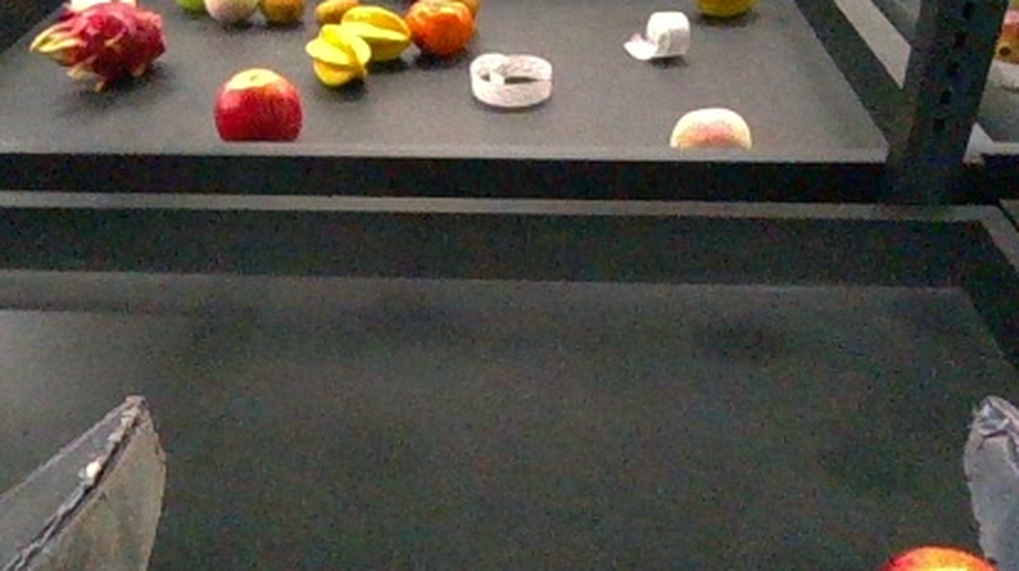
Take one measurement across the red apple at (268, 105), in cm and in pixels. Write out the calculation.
Physical span ≈ 8.7 cm
Opposite edges: (216, 105), (300, 105)
Span in pixels = 300 - 216 = 84 px
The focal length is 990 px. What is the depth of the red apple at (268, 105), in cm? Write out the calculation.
Depth = focal length × physical span / span in pixels = 990 × 8.7 / 84 = 102.5 cm
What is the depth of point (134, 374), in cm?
75.9
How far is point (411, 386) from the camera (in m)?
0.742
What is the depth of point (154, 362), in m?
0.770
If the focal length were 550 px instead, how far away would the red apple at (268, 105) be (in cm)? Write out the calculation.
Depth = focal length × physical span / span in pixels = 550 × 8.7 / 84 = 57.0 cm
